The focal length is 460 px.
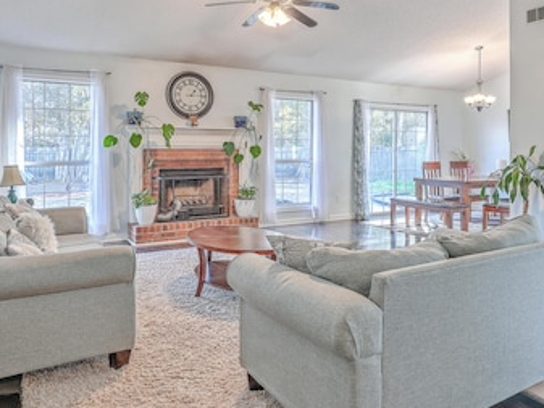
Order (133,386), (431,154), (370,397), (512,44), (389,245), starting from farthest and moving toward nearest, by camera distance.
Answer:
(431,154), (389,245), (512,44), (133,386), (370,397)

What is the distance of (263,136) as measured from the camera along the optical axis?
7487 mm

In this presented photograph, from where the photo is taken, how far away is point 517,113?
16.7ft

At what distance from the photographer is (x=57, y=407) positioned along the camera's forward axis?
2.49m

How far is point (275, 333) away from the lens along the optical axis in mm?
2206

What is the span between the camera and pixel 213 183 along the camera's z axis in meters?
7.28

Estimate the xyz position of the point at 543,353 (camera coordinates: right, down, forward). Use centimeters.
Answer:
(136, 74, 231)

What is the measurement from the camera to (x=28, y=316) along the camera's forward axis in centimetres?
259

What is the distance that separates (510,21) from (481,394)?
4.60 metres

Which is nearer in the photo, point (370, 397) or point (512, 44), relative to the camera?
point (370, 397)

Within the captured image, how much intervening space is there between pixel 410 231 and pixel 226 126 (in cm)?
329

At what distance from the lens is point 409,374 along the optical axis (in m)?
1.85

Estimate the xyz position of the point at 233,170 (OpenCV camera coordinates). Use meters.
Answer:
(-0.57, -0.55, 7.22)

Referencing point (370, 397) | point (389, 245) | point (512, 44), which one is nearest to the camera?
point (370, 397)

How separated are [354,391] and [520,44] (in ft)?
15.7

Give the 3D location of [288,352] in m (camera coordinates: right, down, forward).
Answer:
(0.08, 0.64, 2.12)

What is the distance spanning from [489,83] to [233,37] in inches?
219

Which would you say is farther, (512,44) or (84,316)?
(512,44)

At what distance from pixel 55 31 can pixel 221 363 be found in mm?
4695

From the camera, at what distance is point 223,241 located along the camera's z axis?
4209 millimetres

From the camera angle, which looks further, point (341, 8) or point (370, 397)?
point (341, 8)

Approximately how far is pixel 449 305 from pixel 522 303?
1.71 feet

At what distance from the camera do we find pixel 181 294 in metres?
4.21
